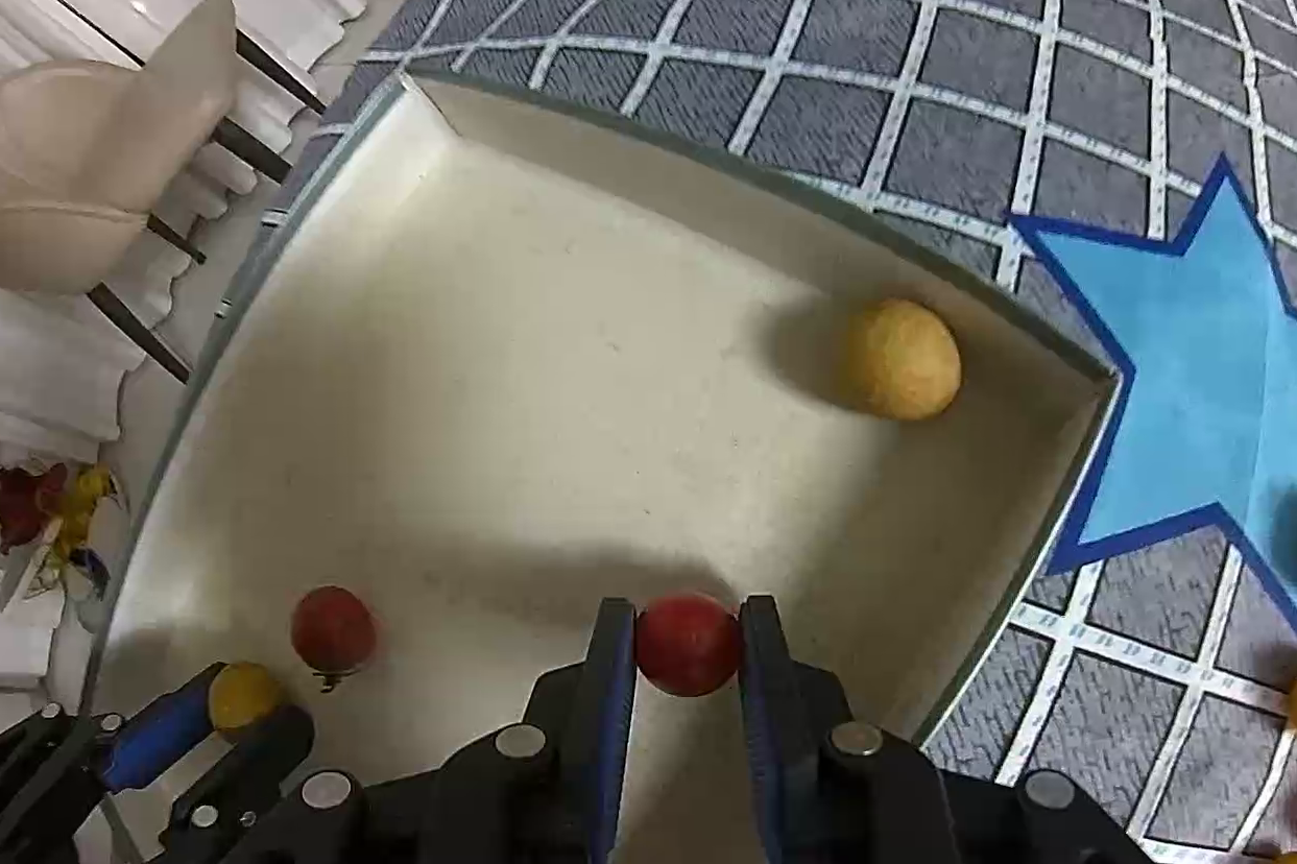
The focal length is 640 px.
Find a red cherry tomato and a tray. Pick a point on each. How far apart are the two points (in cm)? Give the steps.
Red cherry tomato: pixel (688, 641), depth ≈ 11.0 cm
Tray: pixel (531, 390), depth ≈ 15.9 cm
Difference across the image ≈ 6.3 cm
Depth difference = 15.9 - 11.0 = 4.9 cm
Total distance = sqrt(difference across the image^2 + depth difference^2) = sqrt(6.3^2 + 4.9^2) = 8.0 cm
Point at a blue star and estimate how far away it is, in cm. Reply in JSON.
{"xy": [1208, 381], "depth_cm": 11.9}
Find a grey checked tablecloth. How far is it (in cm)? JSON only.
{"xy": [906, 60], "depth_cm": 15.6}
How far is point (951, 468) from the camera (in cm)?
13.1
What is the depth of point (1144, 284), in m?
0.127
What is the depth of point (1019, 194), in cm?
14.0
